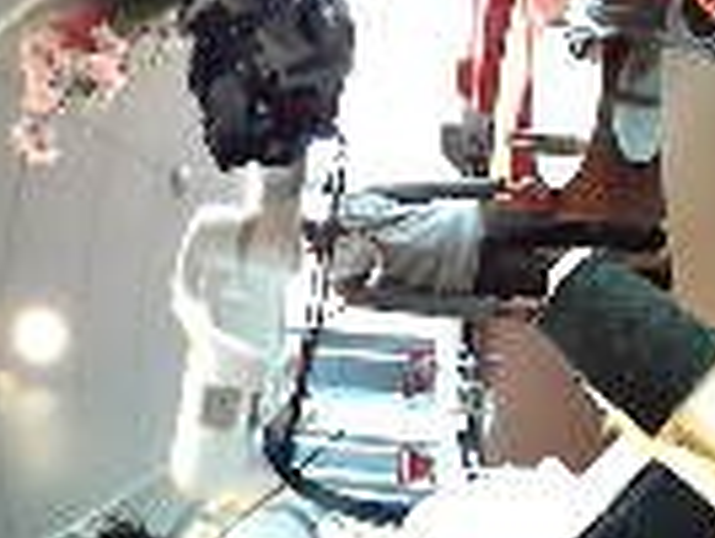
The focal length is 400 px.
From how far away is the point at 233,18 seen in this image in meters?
0.24

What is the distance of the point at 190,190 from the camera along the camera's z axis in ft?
9.49

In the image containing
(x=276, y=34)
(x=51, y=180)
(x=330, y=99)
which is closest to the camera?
(x=276, y=34)

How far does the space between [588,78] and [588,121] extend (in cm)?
16.9

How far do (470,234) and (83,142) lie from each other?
1986 millimetres

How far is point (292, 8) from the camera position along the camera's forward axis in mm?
258

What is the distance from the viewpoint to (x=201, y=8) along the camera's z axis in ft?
0.76

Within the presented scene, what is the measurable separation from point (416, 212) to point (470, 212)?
0.588 feet

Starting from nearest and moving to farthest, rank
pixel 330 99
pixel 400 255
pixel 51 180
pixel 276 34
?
pixel 276 34 < pixel 330 99 < pixel 400 255 < pixel 51 180

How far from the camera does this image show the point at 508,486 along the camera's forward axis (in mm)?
407

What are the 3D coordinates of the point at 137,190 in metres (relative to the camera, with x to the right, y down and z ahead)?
(-1.372, -0.461, 2.323)

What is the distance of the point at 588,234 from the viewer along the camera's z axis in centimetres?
129.0

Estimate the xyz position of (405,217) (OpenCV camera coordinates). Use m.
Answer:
(0.161, -0.170, 1.347)

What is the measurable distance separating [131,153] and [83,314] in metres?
0.99

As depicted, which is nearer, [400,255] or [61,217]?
[400,255]

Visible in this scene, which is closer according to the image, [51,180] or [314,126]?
[314,126]

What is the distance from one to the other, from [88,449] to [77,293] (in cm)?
86.3

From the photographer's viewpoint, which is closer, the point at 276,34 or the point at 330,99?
the point at 276,34

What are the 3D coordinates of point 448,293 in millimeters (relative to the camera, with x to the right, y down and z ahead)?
(308, 85, 1360)

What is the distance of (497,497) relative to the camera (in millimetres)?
395

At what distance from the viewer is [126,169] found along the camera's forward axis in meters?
2.21

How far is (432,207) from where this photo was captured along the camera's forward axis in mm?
1331

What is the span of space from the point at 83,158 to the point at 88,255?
0.52 meters
